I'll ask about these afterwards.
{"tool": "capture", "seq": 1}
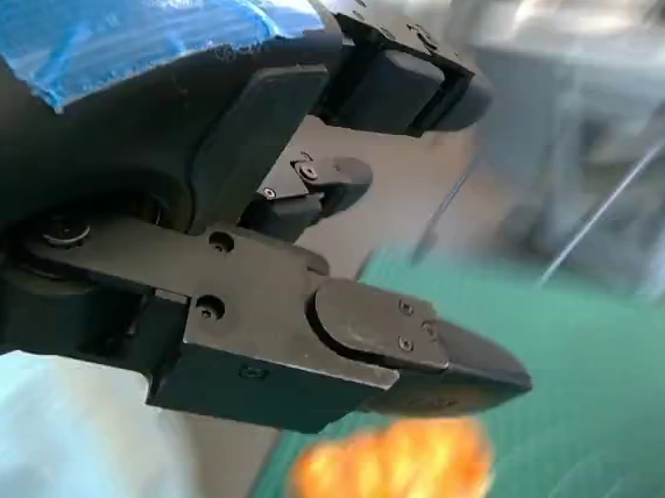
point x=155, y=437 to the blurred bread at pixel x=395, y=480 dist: 167 millimetres
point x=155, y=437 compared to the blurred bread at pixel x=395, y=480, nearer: The blurred bread at pixel x=395, y=480
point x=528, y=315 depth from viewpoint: 421 millimetres
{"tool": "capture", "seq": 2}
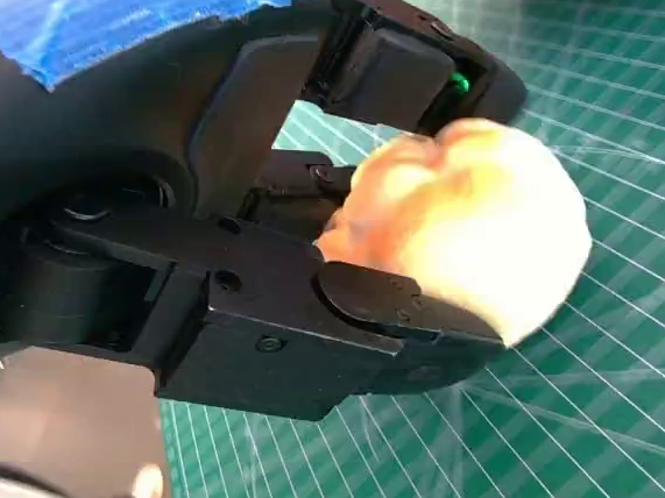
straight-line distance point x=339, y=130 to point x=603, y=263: 158 millimetres
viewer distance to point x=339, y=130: 252 millimetres
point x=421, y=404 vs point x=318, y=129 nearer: Point x=421, y=404
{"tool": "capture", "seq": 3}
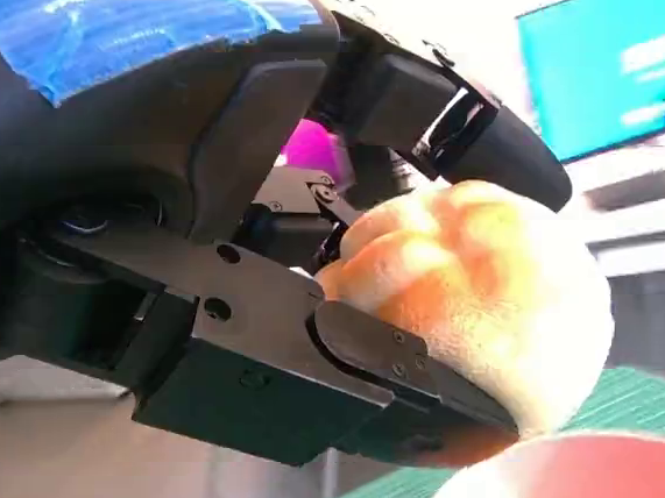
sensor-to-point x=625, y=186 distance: 1074 millimetres
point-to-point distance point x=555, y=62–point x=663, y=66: 217 millimetres
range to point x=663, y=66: 998 millimetres
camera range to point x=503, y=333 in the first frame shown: 401 millimetres
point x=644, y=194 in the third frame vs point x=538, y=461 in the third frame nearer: Point x=538, y=461 in the third frame
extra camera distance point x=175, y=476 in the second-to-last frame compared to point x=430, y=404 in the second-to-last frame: 55 millimetres
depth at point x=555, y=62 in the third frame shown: 1024 millimetres
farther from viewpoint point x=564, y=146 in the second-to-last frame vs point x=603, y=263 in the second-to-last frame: Point x=564, y=146 in the second-to-last frame
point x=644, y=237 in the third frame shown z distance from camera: 992 millimetres
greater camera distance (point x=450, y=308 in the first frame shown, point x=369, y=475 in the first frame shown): Point x=450, y=308 in the first frame shown
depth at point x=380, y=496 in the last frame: 432 millimetres
